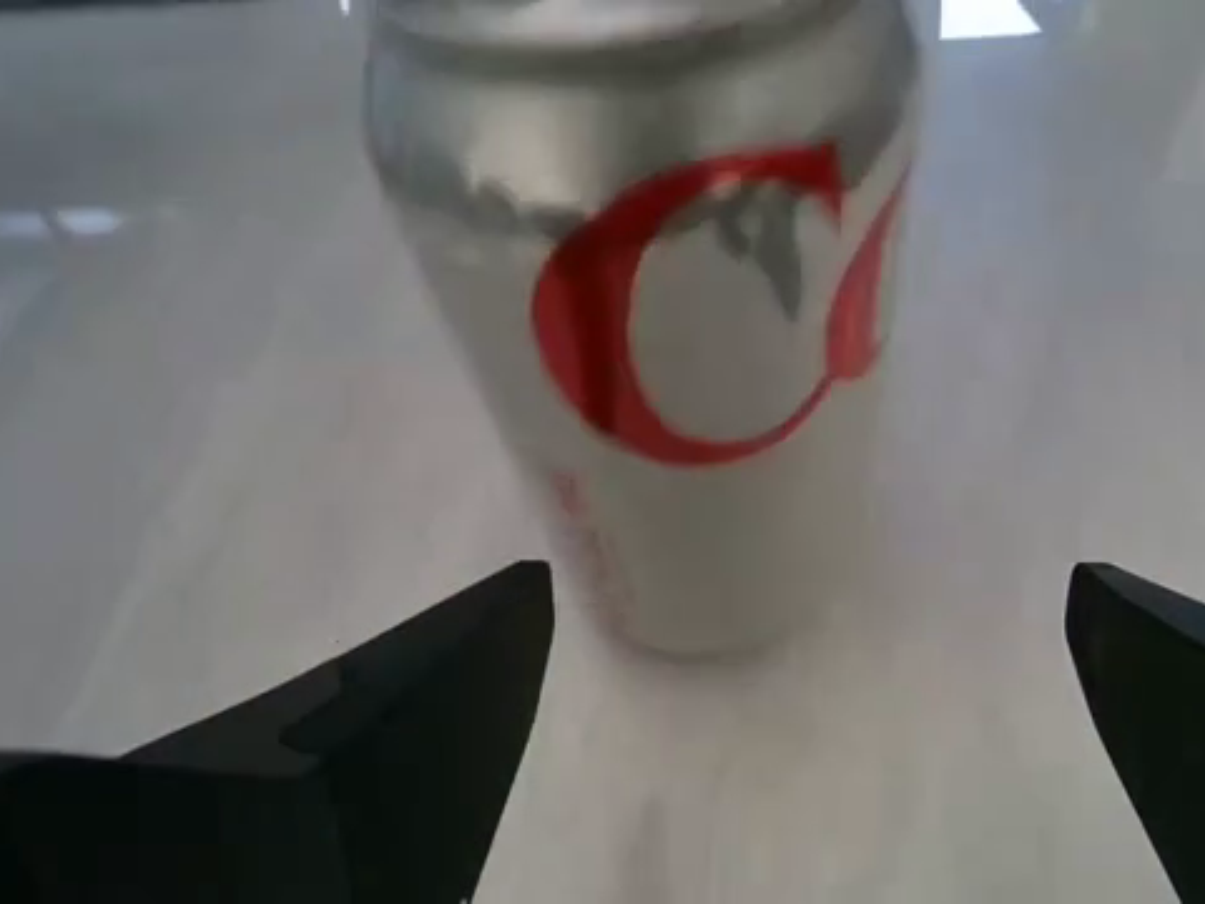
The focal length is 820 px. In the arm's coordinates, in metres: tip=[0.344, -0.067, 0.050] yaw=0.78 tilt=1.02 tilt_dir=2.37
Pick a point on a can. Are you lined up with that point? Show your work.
Can: at (641, 151)
Spot straight below the gripper: (774, 746)
Error right in the image ≈ -0.014 m
Error up in the image ≈ 0.021 m
Image right, in the arm's axes = (cos(yaw), sin(yaw)) = (cos(0.78), sin(0.78)) = (0.711, 0.703)
Image up, in the arm's axes = (-sin(yaw), cos(yaw)) = (-0.703, 0.711)
Move = error right * image right + error up * image up = -0.014 * (0.711, 0.703) + 0.021 * (-0.703, 0.711) = (-0.025, 0.005) m
Target = tip + move = (0.344, -0.067) + (-0.025, 0.005) = (0.319, -0.062) m
Distance to move = sqrt((-0.025)^2 + 0.005^2) = 0.025 m
Lined up (within 0.02 m)? 0.025 >= 0.02, so no
